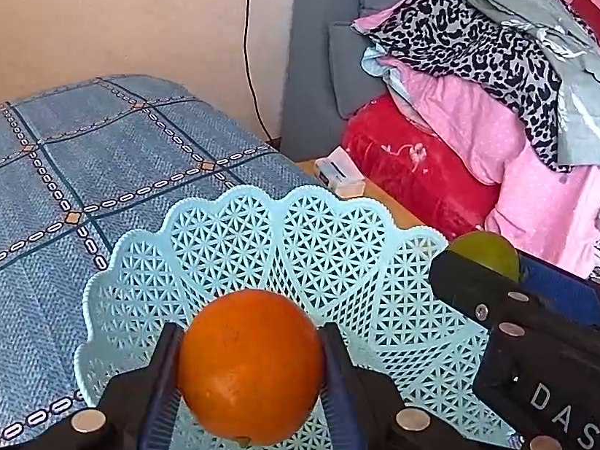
If you average the pixel positions of the orange at pixel <250, 376> and the green fruit at pixel <485, 248>, is the result to the right or left of the orange at pixel <250, 376>?

right

Which direction, right or left as seen in the image, should the green fruit at pixel <485, 248> be nudged to get it farther from the orange at pixel <250, 376>?

right

If the green fruit at pixel <485, 248> is ranked as more distant from the camera than the orange at pixel <250, 376>, is that ranking correct or wrong?

correct

Raising the minimum range of a depth filter until one of the green fruit at pixel <485, 248> or the orange at pixel <250, 376> is dropped, which goes first?

the orange

